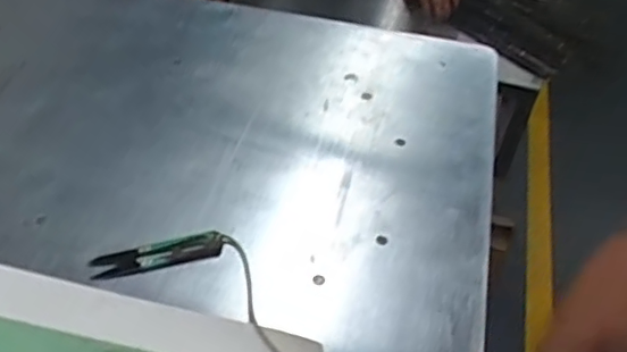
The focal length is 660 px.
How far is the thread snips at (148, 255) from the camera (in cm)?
54.4
